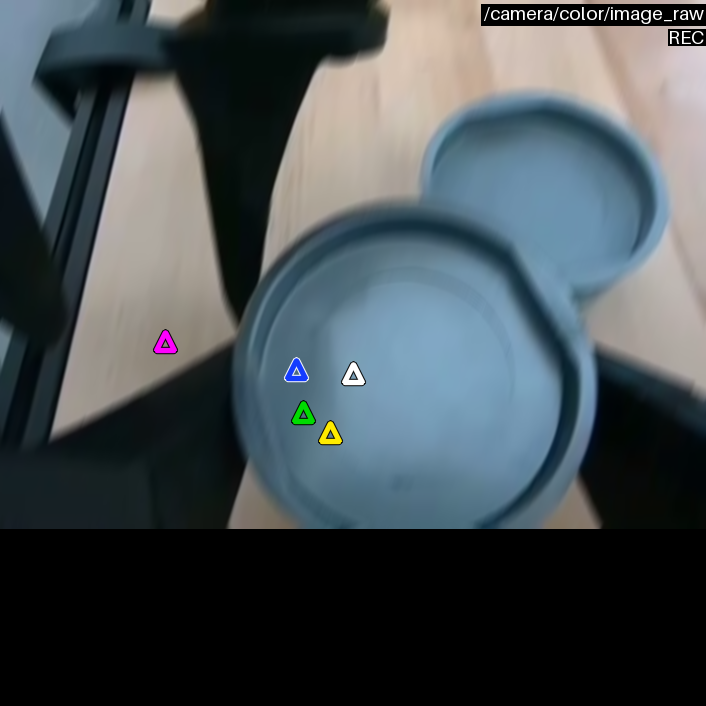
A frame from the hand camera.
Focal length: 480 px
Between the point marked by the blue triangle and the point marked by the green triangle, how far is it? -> 0.3 in
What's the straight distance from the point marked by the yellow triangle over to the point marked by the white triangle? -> 0.4 in
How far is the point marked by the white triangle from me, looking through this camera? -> 3.4 in
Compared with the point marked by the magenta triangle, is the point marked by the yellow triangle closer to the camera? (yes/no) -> yes
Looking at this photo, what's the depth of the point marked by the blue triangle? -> 3.5 in
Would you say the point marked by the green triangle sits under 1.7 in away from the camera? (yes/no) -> no
